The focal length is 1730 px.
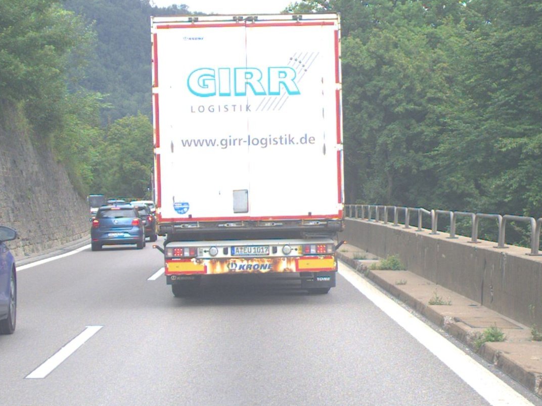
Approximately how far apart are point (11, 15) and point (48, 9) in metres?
1.45

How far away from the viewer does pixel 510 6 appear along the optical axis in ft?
208

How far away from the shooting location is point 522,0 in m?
57.3

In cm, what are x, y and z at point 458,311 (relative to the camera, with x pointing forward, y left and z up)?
(2004, -217, -125)

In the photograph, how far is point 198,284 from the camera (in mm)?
25054

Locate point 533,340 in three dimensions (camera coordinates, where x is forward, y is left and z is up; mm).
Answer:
(16026, -2426, -1269)

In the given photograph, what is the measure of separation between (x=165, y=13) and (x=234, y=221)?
2829 mm

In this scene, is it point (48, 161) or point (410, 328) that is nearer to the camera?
point (410, 328)

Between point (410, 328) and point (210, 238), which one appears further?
point (210, 238)

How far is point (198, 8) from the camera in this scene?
73.2 feet

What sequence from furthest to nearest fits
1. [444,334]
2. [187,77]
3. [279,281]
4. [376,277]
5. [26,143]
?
[26,143] → [376,277] → [279,281] → [187,77] → [444,334]

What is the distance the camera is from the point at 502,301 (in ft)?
67.8

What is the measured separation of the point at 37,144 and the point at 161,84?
3596cm

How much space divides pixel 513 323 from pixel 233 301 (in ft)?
23.6

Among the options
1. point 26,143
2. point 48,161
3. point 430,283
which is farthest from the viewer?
point 48,161

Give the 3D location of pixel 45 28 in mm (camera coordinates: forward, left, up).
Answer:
(53488, 6943, 5351)

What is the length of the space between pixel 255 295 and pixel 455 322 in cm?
722

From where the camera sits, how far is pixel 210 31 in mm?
22570

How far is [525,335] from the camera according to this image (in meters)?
17.0

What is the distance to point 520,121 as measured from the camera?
57095mm

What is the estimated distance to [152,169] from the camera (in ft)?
73.9

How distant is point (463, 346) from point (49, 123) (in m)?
45.8

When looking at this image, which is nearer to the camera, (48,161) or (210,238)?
(210,238)
